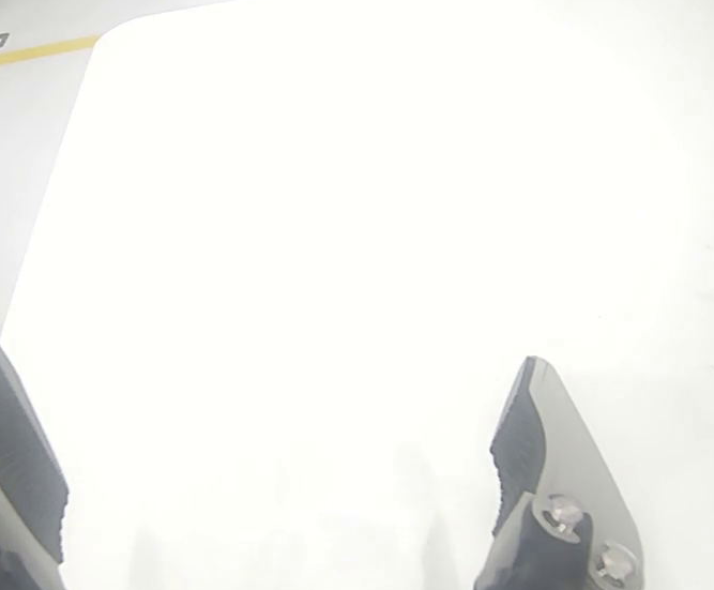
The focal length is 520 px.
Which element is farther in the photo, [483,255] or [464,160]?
[464,160]

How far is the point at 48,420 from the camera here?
0.783 ft

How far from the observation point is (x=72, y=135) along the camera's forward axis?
395mm

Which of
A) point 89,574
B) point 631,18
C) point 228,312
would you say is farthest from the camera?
point 631,18

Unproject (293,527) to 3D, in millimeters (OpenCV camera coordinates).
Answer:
(-26, 98, 208)

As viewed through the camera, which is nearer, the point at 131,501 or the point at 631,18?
the point at 131,501

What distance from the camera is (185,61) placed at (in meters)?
0.451

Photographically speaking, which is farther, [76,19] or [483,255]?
[76,19]

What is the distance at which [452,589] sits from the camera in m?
0.193

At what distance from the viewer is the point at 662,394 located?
246 mm

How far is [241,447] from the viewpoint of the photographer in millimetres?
231

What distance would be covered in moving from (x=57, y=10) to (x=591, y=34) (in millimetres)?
2730

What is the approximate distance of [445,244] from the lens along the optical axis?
12.12 inches

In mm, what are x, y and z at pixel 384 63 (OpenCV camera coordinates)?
(21, -184, 431)

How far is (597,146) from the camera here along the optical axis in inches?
14.11

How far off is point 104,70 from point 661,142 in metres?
0.448

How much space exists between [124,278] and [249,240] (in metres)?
0.081

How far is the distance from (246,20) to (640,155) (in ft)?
1.166

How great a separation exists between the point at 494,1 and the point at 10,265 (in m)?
1.406

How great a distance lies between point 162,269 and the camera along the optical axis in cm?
30.1

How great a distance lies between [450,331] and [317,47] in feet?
0.999

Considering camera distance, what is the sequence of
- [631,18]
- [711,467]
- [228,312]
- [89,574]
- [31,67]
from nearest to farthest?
[89,574], [711,467], [228,312], [631,18], [31,67]

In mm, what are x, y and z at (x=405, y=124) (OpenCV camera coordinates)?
(33, -119, 379)
